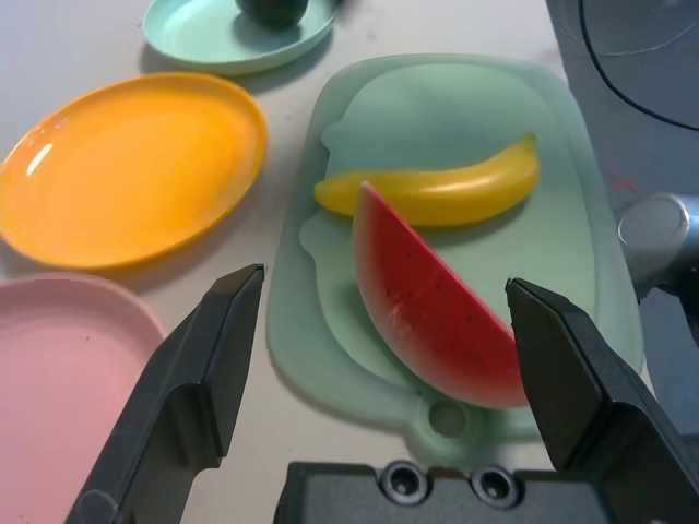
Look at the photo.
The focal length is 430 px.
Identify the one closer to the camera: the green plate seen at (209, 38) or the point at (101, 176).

The point at (101, 176) is the nearer one.

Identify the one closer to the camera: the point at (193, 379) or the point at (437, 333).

The point at (193, 379) is the nearer one.

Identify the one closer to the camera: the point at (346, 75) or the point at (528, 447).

The point at (528, 447) is the nearer one.

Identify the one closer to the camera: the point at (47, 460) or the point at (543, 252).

The point at (47, 460) is the nearer one.

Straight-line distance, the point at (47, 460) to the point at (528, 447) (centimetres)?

21.3cm

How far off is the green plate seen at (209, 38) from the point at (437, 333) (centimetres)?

Just about 38.1cm.

